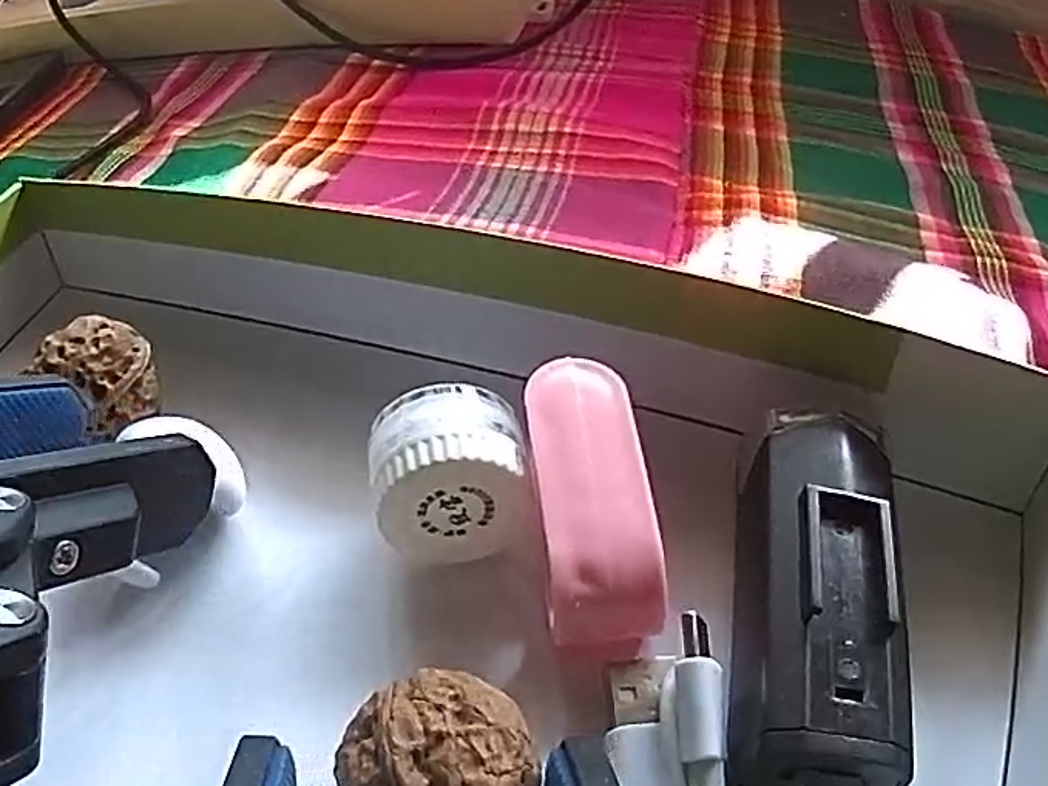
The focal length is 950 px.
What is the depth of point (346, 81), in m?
0.31
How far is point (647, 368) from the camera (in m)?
0.18
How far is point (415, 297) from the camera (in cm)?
19.1
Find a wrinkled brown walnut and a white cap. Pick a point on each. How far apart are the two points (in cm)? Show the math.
Wrinkled brown walnut: at (437, 757), depth ≈ 11.9 cm
White cap: at (446, 457), depth ≈ 14.8 cm
Offset across the image ≈ 4.0 cm
Depth offset = 14.8 - 11.9 = 2.9 cm
Distance = sqrt(offset across the image^2 + depth offset^2) = sqrt(4.0^2 + 2.9^2) = 4.9 cm
